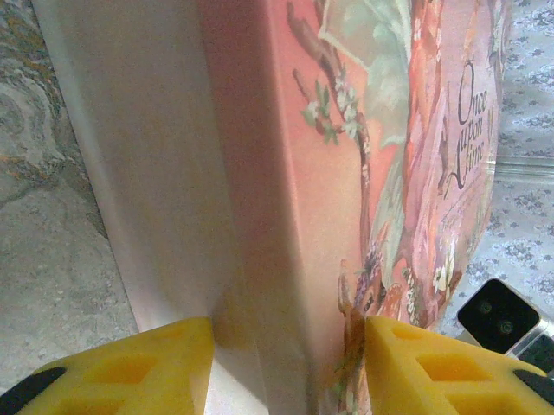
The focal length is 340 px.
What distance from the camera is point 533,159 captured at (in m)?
0.72

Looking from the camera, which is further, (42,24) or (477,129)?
(477,129)

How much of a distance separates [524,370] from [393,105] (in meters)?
0.06

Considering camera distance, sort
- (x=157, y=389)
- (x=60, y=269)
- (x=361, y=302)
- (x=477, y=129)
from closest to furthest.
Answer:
(x=157, y=389) < (x=361, y=302) < (x=60, y=269) < (x=477, y=129)

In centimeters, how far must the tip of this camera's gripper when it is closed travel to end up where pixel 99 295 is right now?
7.1

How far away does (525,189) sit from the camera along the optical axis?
734mm

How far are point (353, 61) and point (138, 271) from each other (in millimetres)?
92

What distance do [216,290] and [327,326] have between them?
0.03 metres

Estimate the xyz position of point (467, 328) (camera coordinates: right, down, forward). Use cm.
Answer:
(13.1, 8.4, 23.5)

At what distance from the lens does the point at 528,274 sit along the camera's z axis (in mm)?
670

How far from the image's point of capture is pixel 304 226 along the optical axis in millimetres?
63

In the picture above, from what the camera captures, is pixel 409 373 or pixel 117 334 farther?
pixel 117 334

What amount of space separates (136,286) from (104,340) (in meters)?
0.03

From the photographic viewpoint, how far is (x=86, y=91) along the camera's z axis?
0.302 feet

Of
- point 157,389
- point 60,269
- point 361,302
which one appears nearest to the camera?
point 157,389

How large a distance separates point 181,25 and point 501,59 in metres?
0.21

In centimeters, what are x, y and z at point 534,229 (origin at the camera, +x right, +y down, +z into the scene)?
(52.5, 4.5, 69.6)

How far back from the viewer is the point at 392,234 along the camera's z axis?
100mm

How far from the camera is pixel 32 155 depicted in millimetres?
98

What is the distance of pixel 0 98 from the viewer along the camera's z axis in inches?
3.57

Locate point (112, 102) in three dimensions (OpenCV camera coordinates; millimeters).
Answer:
(-43, -27, 86)

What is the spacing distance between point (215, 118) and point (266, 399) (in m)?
0.07

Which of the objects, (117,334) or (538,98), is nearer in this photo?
(117,334)

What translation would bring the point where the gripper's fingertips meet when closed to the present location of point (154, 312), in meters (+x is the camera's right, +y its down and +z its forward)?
(-0.044, 0.001, 0.022)

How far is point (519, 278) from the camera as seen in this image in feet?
2.21

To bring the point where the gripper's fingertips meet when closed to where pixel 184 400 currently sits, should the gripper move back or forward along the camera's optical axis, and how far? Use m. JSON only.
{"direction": "back", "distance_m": 0.022}

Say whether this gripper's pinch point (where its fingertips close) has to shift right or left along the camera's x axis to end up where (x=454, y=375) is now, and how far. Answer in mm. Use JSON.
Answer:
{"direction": "right", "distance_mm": 35}
